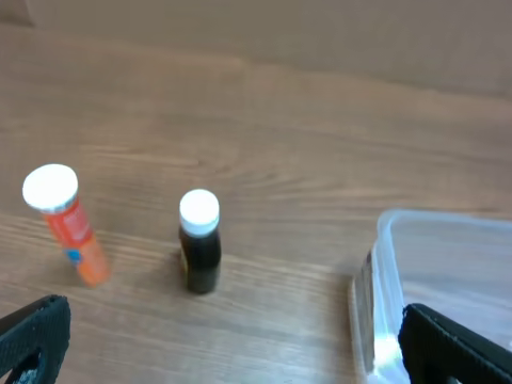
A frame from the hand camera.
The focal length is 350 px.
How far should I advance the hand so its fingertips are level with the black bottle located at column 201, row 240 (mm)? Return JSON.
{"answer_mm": 151}
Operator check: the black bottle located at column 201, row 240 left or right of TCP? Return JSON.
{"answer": "left"}
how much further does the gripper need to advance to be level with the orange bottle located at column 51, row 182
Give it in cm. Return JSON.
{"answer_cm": 14.0}
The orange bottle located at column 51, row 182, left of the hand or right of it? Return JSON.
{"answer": "left"}
